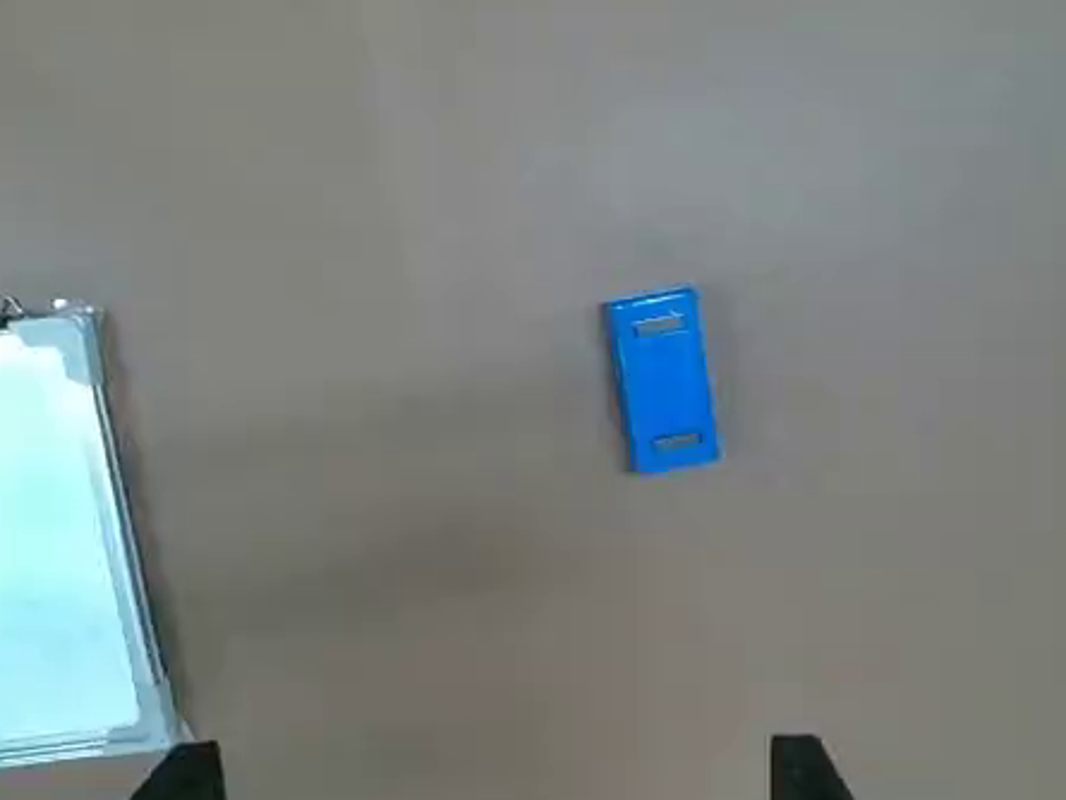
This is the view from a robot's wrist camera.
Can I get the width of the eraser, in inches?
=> 2.3 inches
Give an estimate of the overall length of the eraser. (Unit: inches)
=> 4.3 inches
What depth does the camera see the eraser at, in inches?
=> 22.2 inches
